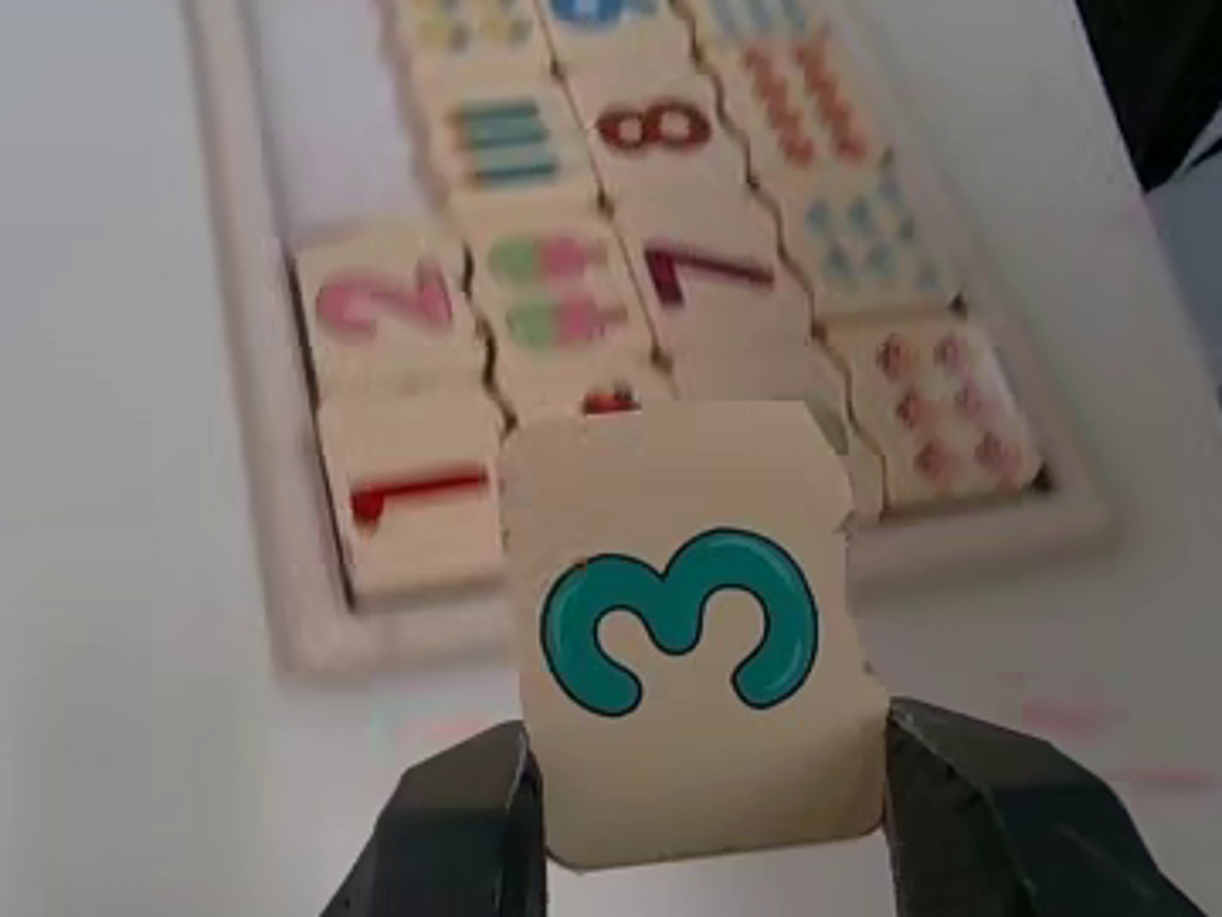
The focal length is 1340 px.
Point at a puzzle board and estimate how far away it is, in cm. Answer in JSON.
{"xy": [673, 195], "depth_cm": 23.8}
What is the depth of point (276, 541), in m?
0.20
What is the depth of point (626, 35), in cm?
25.9
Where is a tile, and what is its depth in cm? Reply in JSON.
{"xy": [409, 463], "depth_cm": 20.4}
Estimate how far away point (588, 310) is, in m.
0.22
